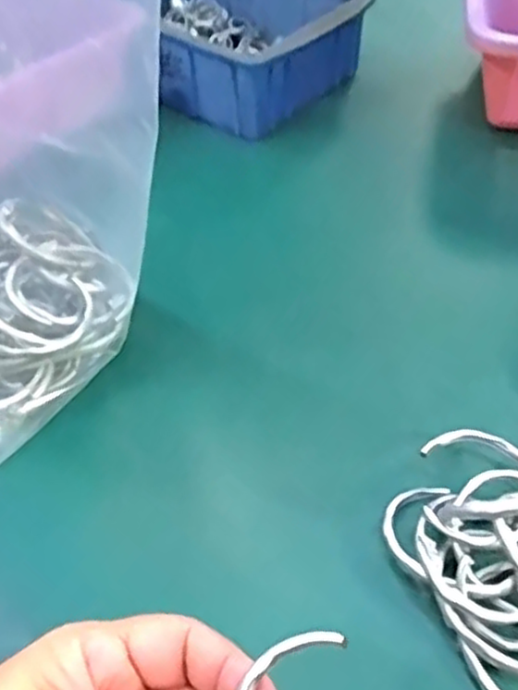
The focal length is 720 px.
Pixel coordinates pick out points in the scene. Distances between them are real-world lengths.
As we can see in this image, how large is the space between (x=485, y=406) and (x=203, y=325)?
0.167 metres

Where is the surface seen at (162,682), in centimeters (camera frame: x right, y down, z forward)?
(-3.1, 10.8, 22.7)

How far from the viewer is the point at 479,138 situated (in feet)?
1.955

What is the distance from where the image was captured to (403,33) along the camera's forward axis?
739mm

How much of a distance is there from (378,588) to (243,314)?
0.185m

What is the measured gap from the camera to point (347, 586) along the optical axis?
1.052ft

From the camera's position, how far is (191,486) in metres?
0.362

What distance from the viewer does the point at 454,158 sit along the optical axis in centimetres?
57.3

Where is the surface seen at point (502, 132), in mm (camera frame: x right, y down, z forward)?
(204, -177, 600)

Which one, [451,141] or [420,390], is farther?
[451,141]

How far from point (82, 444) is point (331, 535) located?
0.138 metres

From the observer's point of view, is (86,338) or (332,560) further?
(86,338)

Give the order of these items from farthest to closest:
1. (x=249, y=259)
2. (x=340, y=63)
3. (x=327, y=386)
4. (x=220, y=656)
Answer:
(x=340, y=63), (x=249, y=259), (x=327, y=386), (x=220, y=656)

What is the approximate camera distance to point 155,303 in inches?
16.75

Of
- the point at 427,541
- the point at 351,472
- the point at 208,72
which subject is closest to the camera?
the point at 427,541

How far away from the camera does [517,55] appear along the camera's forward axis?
0.538m

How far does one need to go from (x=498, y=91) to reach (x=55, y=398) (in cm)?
41.7

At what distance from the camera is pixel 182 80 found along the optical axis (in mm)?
608

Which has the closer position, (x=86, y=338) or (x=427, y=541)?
(x=427, y=541)

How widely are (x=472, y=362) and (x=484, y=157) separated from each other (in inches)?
9.38

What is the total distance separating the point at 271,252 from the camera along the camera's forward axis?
47.6 cm

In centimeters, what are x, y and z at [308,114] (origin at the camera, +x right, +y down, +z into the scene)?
(4.2, -19.7, 61.8)

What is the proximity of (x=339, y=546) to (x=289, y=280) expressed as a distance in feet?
0.611
